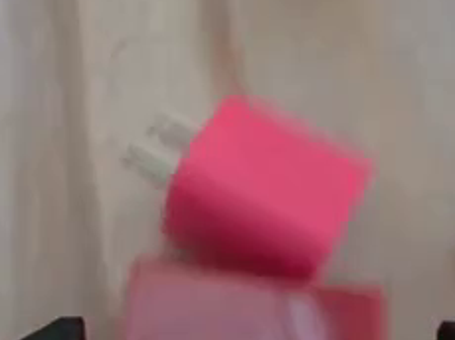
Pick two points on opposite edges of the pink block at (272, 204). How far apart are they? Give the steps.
Real span ≈ 3.6 cm
Opposite edges: (182, 155), (336, 239)
Span in pixels = √((336 - 182)² + (239 - 155)²) = 175 px
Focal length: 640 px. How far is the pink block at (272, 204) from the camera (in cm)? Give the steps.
Depth = focal length · real span / span in pixels = 640 · 3.6 / 175 = 13.2 cm
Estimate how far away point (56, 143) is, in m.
0.167
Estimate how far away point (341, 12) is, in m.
0.200
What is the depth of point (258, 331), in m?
0.124
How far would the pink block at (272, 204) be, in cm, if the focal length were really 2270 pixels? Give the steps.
Depth = focal length · real span / span in pixels = 2270 · 3.6 / 175 = 46.7 cm
